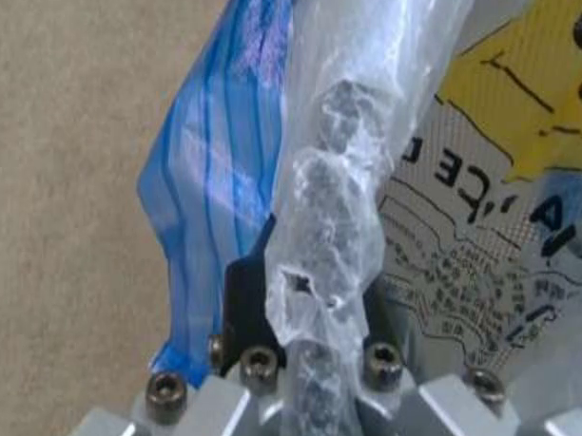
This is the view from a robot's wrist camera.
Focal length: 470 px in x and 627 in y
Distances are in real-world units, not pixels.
Input: Measure how far the spot at column 69, row 114 and the spot at column 359, row 3 are from each other. Round it.
Output: Approximately 0.45 metres.
Input: How long would a straight line from the spot at column 52, row 188 to the spot at column 117, row 141 be? Round it.
Output: Close to 0.08 metres.
Input: The spot at column 195, row 39 is how far from the camera? Round it.
Output: 0.56 metres from the camera.
Input: Camera distance of the spot at column 52, row 188? Round it.
Output: 0.45 metres, roughly.
Input: Of the spot at column 69, row 114 and the spot at column 359, row 3, which is a longer way from the camera?
Output: I'd go with the spot at column 69, row 114.
Input: Which has the lower depth value, the spot at column 16, row 56 or the spot at column 552, row 111?
Output: The spot at column 552, row 111 is nearer.
Input: Find the depth of the spot at column 117, row 141. Round it.
Output: 0.49 metres from the camera.
Input: how far is it the spot at column 16, row 56 to the spot at column 195, row 39
Round it.
Output: About 0.20 metres, straight-line.
